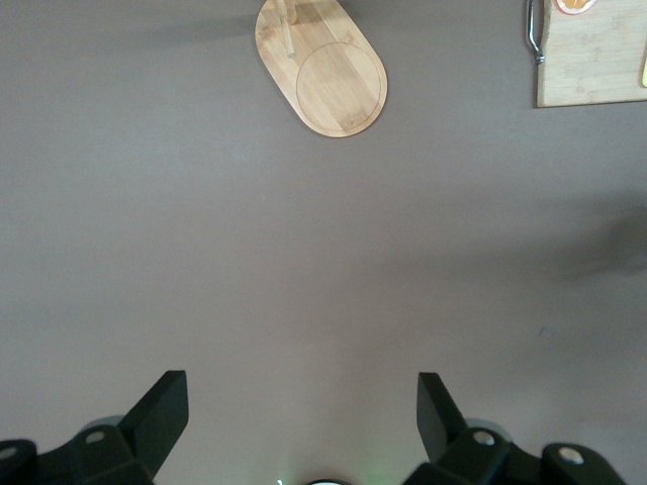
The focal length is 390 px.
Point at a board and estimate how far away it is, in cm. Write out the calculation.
Position in the image: (331, 78)
Edges: (280, 90), (361, 32)
Apparent size = sqrt((361 - 280)**2 + (90 - 32)**2) = 100 px
Physical size ~ 13.7 cm
Depth = focal length * physical size / apparent size = 390 * 13.7 / 100 = 53.4 cm
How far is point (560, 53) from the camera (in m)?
0.535
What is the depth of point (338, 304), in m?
0.628
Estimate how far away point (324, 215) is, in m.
0.599
